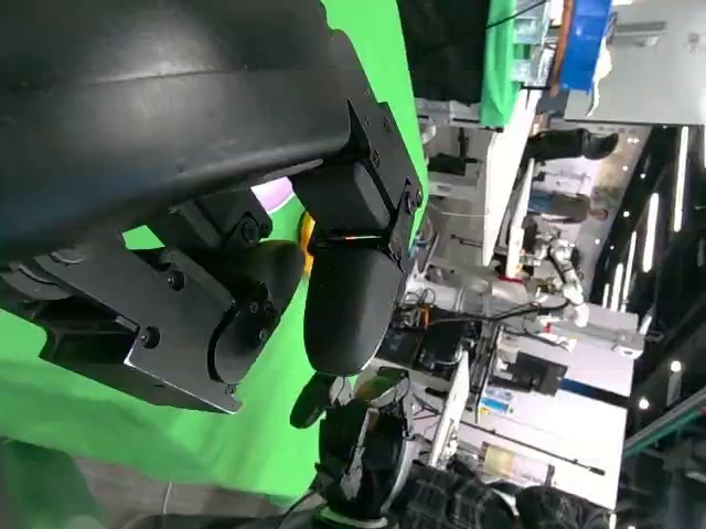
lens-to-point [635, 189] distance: 4.6 metres
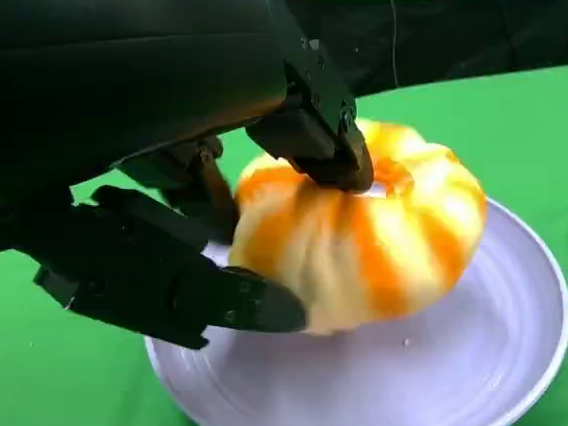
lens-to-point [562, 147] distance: 0.3 metres
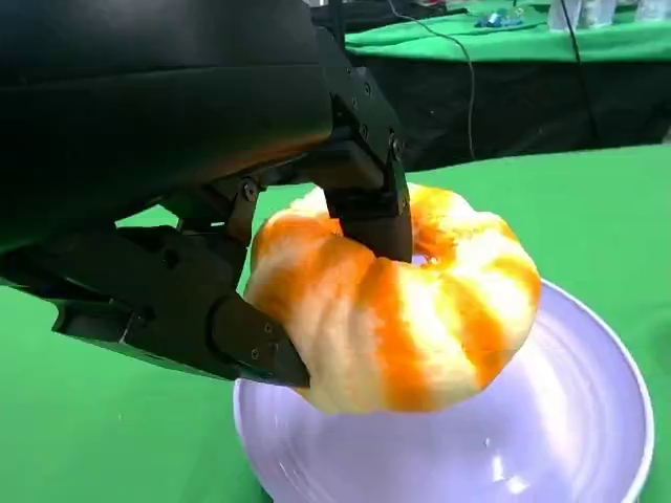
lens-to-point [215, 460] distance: 0.2 metres
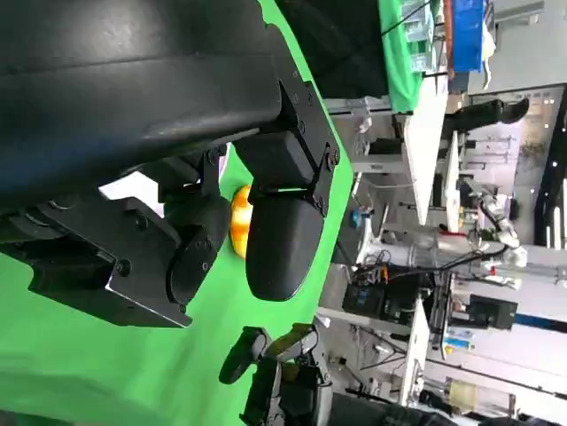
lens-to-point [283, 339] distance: 0.3 metres
